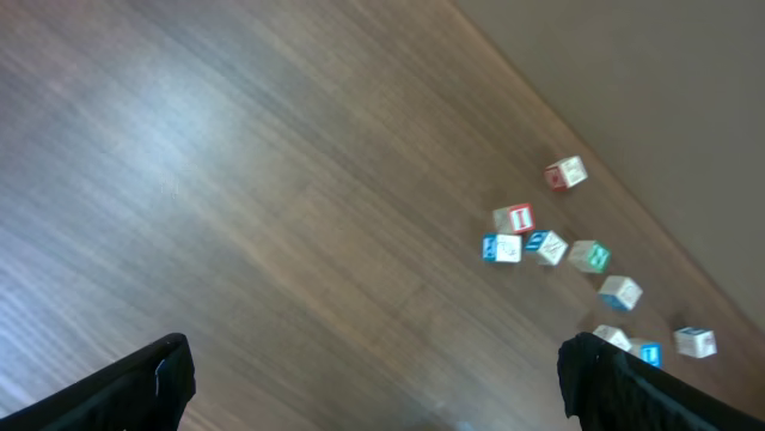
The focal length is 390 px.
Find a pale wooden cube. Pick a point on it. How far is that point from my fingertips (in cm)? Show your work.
Where the fingertips would meet: at (379, 353), depth ≈ 9.5 cm
Pale wooden cube: at (619, 292), depth ≈ 47.6 cm
Ahead = object depth - fingertip depth = 47.6 - 9.5 = 38.1 cm
Right of the fingertips ≈ 29.3 cm
Down from the fingertips ≈ 6.1 cm
Total distance = sqrt(ahead^2 + right^2 + down^2) = sqrt(38.1^2 + 29.3^2 + 6.1^2) = 48.4 cm
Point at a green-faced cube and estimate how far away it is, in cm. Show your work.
Position in the image: (588, 256)
Opposite edges: (583, 271), (596, 241)
Span in pixels = sqrt((596 - 583)^2 + (271 - 241)^2) = 33 px
Physical span ≈ 4.0 cm
Depth = focal length * physical span / span in pixels = 390 * 4.0 / 33 = 47.3 cm
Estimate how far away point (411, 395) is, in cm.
42.0
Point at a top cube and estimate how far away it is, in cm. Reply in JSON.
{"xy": [564, 174], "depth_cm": 46.5}
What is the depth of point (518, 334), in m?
0.463
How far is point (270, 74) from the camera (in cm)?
40.6
